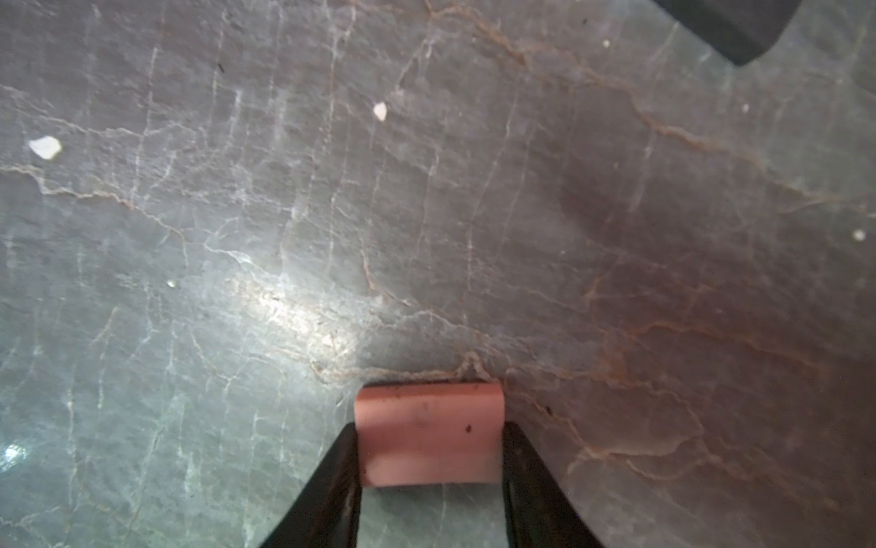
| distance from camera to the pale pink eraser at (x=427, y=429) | 9.0 cm |
